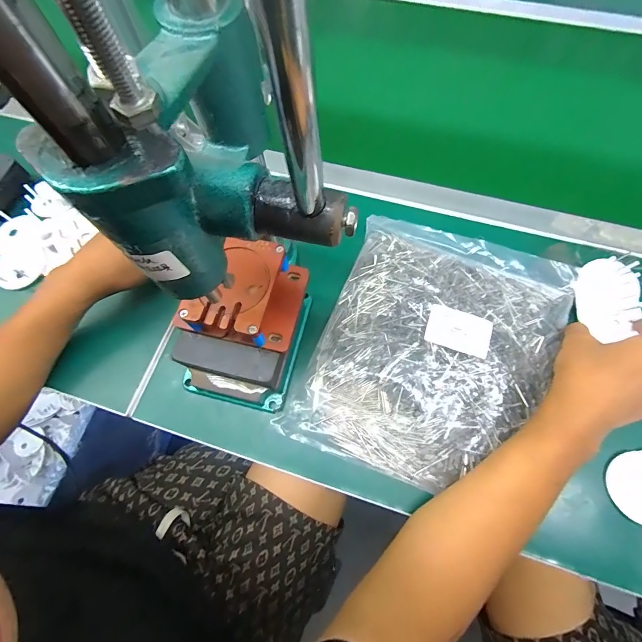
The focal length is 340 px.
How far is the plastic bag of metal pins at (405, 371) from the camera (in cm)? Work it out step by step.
Edge pixels: (480, 239), (386, 474)
True size ≈ 26.2 cm
Apparent size = √((480 − 386)² + (474 − 239)²) = 253 px
Distance from the camera = focal length × true size / apparent size = 340 × 26.2 / 253 = 35.2 cm
